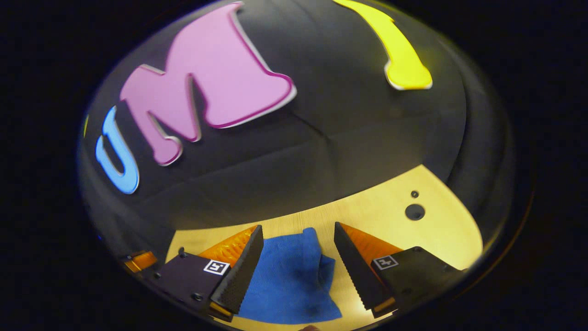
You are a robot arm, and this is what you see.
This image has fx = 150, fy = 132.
**Quick check: how far is pixel (267,240) from pixel (296,171) in mm?**
228 mm

**depth of pixel (336,130)
(Unit: mm)**
229 mm

**Can you tell if pixel (296,171) is closer to the camera than pixel (313,146)?**
No

**i need the depth for pixel (219,86)
(Unit: mm)**
157 mm

**Which would the camera see as farther away: pixel (230,202) or pixel (216,157)?**
Pixel (230,202)

**Pixel (219,86) from pixel (230,202), distance in mm?**
304 mm

**Camera distance of pixel (267,240) in mm?**
342 mm

**What is the Euclidean distance between pixel (216,157) and pixel (313,146) in mm?**
182 mm

